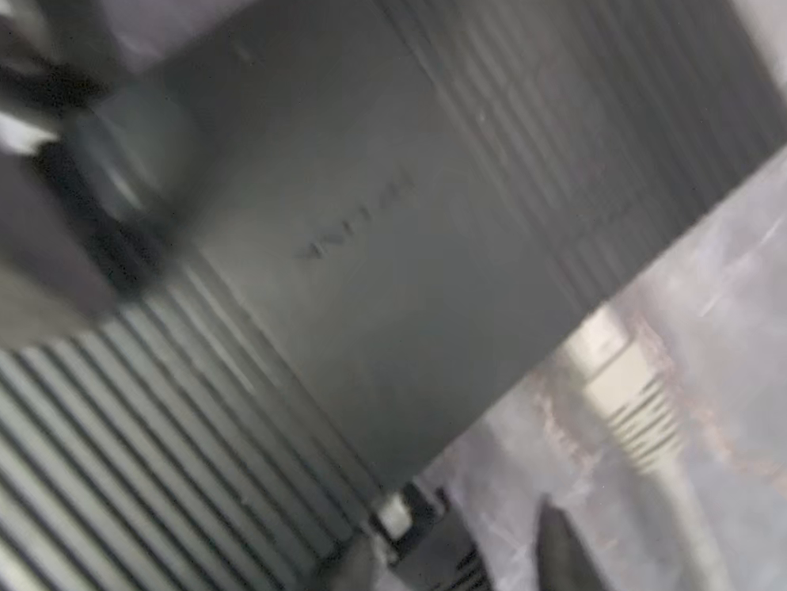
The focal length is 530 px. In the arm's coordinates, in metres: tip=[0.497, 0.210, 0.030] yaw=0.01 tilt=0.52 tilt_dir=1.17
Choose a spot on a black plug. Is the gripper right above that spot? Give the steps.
Black plug: at (444, 572)
Spot straight below the gripper: (445, 540)
Error right in the image ≈ -0.002 m
Error up in the image ≈ -0.002 m
Image right, in the arm's axes = (cos(yaw), sin(yaw)) = (cos(0.01), sin(0.01)) = (1.000, 0.010)
Image up, in the arm's axes = (-sin(yaw), cos(yaw)) = (-0.010, 1.000)
Move = error right × image right + error up × image up = -0.002 × (1.000, 0.010) + (-0.002) × (-0.010, 1.000) = (-0.002, -0.002) m
Goal = tip + move = (0.497, 0.210) + (-0.002, -0.002) = (0.495, 0.208) m
Length of the move = √((-0.002)² + (-0.002)²) = 0.003 m
Lined up (within 0.02 m)? 0.003 < 0.02, so yes
